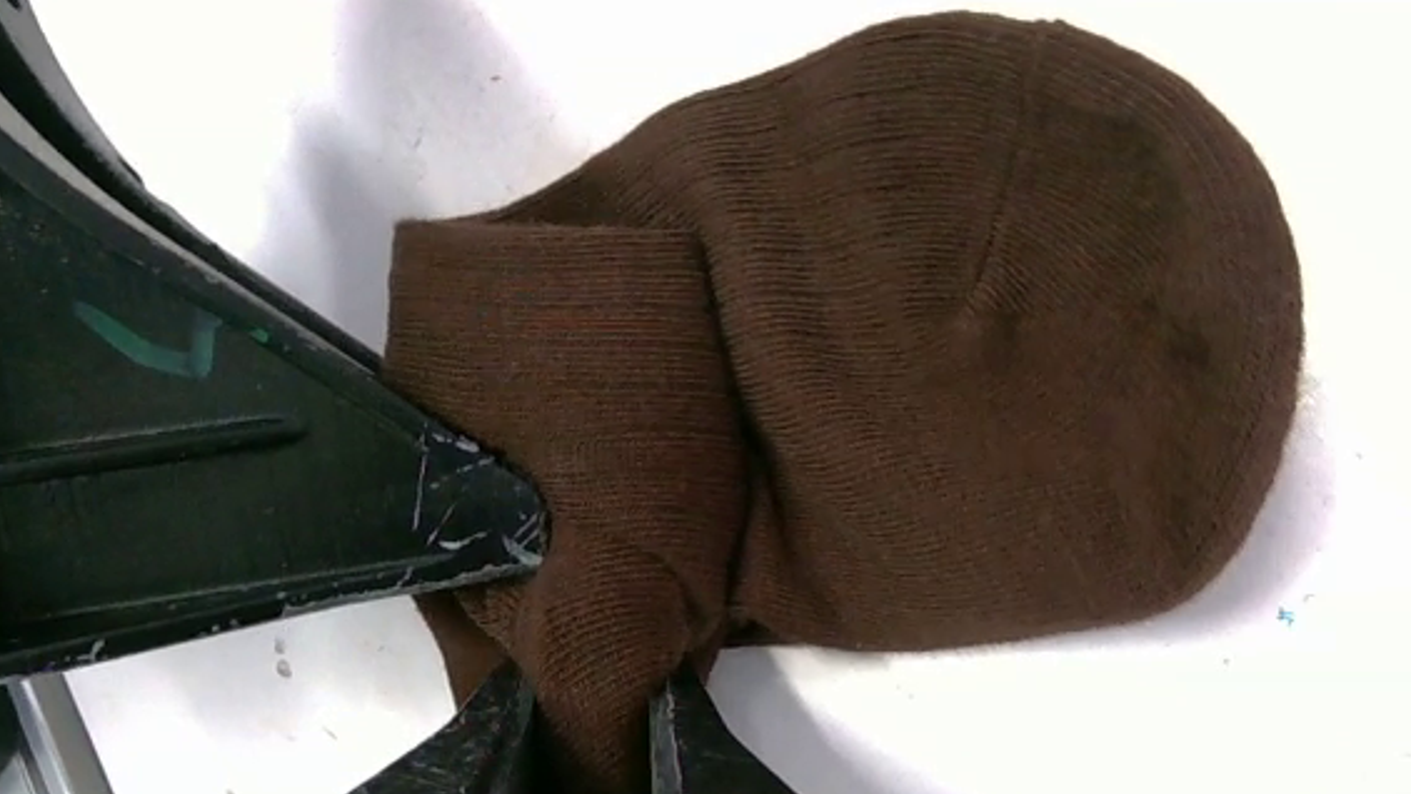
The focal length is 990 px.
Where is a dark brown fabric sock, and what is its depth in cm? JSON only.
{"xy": [902, 350], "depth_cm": 12.4}
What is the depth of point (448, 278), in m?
0.135
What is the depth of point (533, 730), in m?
0.114
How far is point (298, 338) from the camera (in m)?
0.124
